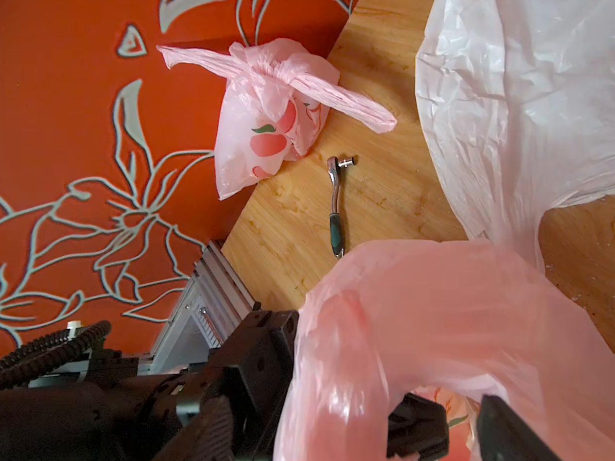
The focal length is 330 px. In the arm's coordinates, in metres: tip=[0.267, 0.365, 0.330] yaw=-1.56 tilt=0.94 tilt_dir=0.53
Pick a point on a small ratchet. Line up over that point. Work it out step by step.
Small ratchet: at (334, 215)
Going straight down, the gripper lands at: (525, 364)
Error right in the image ≈ -0.235 m
Error up in the image ≈ 0.191 m
Image right, in the arm's axes = (cos(yaw), sin(yaw)) = (cos(-1.56), sin(-1.56)) = (0.011, -1.000)
Image up, in the arm's axes = (-sin(yaw), cos(yaw)) = (1.000, 0.011)
Move = error right · image right + error up · image up = -0.235 · (0.011, -1.000) + 0.191 · (1.000, 0.011) = (0.188, 0.237) m
New position = tip + move = (0.267, 0.365) + (0.188, 0.237) = (0.455, 0.602) m
Length of the move = √(0.188² + 0.237²) = 0.303 m
Lined up before moving (within 0.02 m)? 0.303 ≥ 0.02, so no
